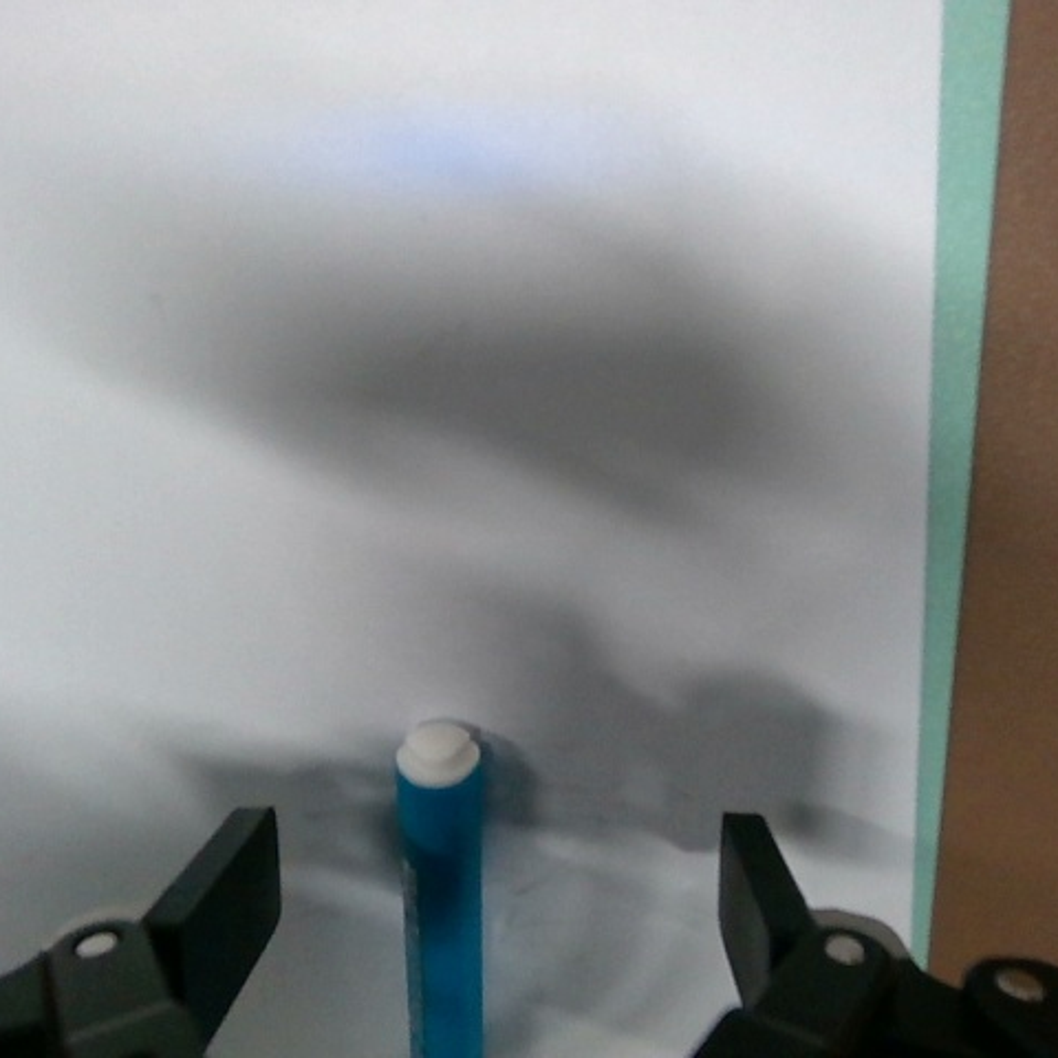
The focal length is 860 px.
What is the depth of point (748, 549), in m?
0.151
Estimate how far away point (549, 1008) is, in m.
0.185
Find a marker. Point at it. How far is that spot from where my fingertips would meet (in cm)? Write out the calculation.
Where the fingertips would meet: pixel (507, 843), depth ~ 16.4 cm
Marker: pixel (441, 926), depth ~ 16.3 cm
Ahead = object depth - fingertip depth = 16.3 - 16.4 = -0.1 cm
Right of the fingertips ~ -1.3 cm
Down from the fingertips ~ 1.6 cm
Total distance = sqrt(ahead**2 + right**2 + down**2) = sqrt((-0.1)**2 + (-1.3)**2 + 1.6**2) = 2.1 cm
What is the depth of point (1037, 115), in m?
0.129
